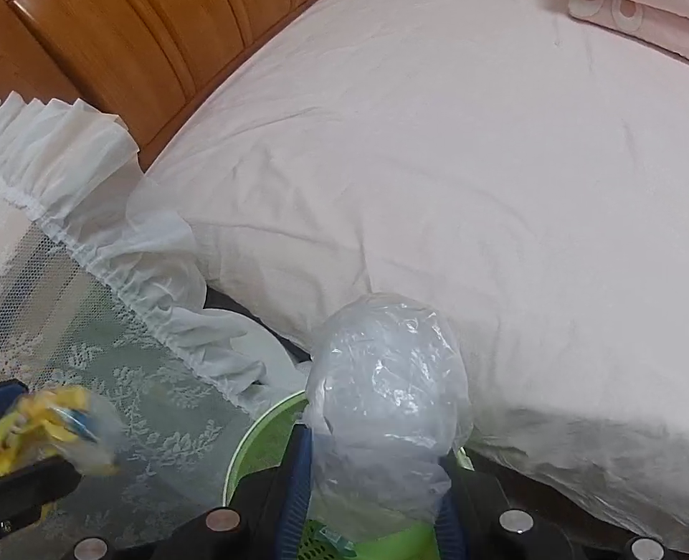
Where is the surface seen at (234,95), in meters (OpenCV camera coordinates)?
(-0.217, -0.367, 0.803)

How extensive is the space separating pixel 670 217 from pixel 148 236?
25.52 inches

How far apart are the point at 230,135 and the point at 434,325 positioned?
71.3cm

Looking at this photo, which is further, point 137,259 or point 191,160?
point 191,160

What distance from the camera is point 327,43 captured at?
0.841 m

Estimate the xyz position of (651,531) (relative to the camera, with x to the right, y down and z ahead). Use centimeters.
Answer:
(47.5, 37.6, 47.6)

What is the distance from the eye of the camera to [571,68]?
0.693 meters

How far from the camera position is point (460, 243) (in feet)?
1.786

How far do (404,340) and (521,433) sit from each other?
0.428 m

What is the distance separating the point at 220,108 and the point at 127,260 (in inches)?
22.42

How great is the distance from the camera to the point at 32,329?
277mm

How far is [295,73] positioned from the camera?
79.8cm

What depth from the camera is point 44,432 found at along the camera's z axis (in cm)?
12.2

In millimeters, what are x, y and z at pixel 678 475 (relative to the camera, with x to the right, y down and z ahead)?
(398, 221, 375)

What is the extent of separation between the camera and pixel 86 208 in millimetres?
288

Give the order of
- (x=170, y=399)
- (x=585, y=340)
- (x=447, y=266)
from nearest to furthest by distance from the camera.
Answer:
(x=170, y=399) → (x=585, y=340) → (x=447, y=266)

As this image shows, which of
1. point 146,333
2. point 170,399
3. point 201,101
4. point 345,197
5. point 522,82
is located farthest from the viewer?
point 201,101

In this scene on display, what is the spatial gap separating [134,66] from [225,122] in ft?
0.680

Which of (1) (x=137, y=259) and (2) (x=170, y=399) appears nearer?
(1) (x=137, y=259)

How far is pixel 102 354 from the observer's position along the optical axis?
0.336 m

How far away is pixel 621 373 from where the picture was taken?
0.421 metres

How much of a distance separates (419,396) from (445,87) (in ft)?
2.353

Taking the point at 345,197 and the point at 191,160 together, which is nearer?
the point at 345,197
